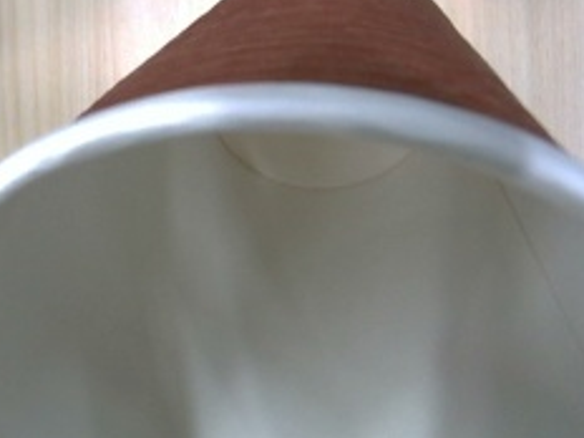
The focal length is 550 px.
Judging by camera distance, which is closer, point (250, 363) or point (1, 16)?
point (250, 363)

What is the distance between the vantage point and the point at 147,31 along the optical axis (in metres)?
0.223

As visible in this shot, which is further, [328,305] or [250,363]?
[328,305]

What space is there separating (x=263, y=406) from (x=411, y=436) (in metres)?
0.027

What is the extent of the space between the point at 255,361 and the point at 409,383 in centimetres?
3.1

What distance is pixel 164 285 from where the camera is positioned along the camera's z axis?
106 millimetres

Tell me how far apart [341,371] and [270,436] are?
0.070 ft

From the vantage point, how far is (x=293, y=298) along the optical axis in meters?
0.135

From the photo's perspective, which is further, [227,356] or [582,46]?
[582,46]

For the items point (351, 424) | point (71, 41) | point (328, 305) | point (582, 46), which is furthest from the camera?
point (71, 41)

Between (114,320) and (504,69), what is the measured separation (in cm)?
17.1

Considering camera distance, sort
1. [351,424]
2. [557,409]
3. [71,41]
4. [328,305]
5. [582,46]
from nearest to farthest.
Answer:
[557,409], [351,424], [328,305], [582,46], [71,41]

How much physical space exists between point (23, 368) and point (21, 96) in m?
0.192

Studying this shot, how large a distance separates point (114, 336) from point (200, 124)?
5.9 centimetres

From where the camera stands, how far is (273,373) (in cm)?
11.1

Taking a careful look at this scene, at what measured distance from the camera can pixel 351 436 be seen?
0.317 ft

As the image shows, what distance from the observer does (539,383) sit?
82mm

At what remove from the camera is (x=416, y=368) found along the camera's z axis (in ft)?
0.336

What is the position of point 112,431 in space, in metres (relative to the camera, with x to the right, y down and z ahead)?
(-0.029, 0.034, 0.083)

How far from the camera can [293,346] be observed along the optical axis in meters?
0.119

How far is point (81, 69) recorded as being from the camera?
0.225 meters

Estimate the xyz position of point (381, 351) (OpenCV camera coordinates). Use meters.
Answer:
(0.018, 0.027, 0.113)

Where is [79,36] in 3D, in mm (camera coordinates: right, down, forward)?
(-91, -78, 227)
